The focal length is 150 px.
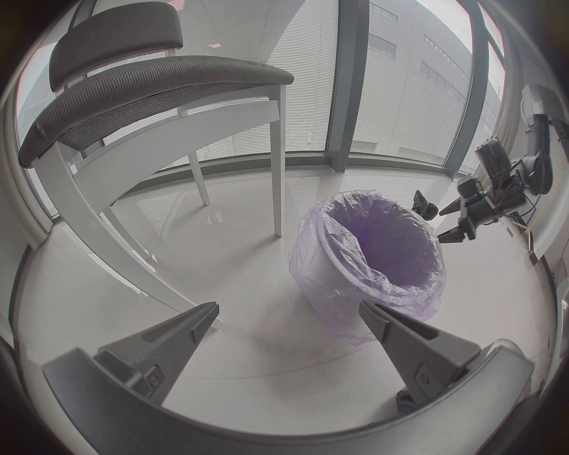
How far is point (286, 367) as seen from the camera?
26.4 centimetres

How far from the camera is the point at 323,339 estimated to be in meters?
0.309

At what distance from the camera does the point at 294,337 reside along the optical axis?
31.5cm

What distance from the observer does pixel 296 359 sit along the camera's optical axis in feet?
0.909

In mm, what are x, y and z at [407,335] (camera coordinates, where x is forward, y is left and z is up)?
(44, -50, -44)

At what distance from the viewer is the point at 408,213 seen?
0.268 meters

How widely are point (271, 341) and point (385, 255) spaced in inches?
13.16

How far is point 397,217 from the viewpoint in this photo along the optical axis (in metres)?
0.286

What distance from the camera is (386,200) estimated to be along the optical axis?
29.2 centimetres

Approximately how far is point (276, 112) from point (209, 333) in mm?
511

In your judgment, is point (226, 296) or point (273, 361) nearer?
point (273, 361)

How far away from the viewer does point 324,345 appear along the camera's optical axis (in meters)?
0.298

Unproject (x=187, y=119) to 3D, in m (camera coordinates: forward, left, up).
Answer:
(0.130, 0.108, 0.119)

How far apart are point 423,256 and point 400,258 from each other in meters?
0.060

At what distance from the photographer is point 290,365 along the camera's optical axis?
0.876ft

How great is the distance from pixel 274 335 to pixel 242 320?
8.6cm

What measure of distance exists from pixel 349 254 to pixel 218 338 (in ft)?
1.166

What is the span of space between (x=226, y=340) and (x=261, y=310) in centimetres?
11.5

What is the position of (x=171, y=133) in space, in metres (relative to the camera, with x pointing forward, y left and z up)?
(0.121, 0.119, 0.099)
